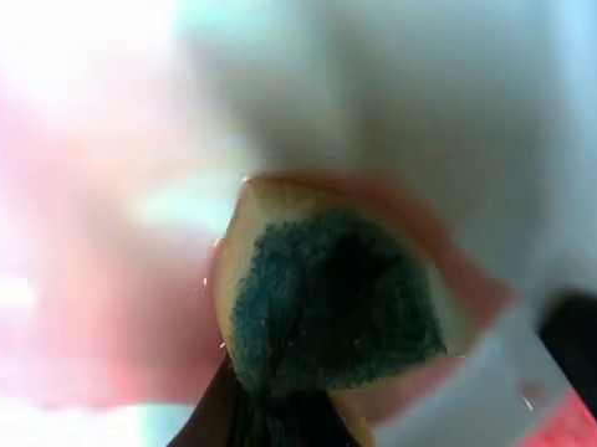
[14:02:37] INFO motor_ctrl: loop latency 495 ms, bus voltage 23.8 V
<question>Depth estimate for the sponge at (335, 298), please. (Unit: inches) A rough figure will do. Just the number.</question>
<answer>3</answer>
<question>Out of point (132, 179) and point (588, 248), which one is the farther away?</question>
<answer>point (588, 248)</answer>
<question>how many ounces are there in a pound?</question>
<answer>there are 16 ounces in a pound.</answer>
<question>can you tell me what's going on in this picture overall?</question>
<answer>it's a blurry close-up of what looks like a sponge, with a rough dark teal face and a pale yellowish edge, right by the black gripper tips at the bottom. behind it there are out-of-focus patches of pink, white and grey, too blurry to make out.</answer>
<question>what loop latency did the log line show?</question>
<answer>495 ms</answer>
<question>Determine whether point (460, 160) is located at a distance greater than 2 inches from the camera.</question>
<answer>yes</answer>
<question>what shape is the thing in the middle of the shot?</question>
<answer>curved over, with a rounded top</answer>
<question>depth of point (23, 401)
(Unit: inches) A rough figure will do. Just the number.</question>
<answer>3</answer>
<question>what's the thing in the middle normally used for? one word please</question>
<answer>cleaning</answer>
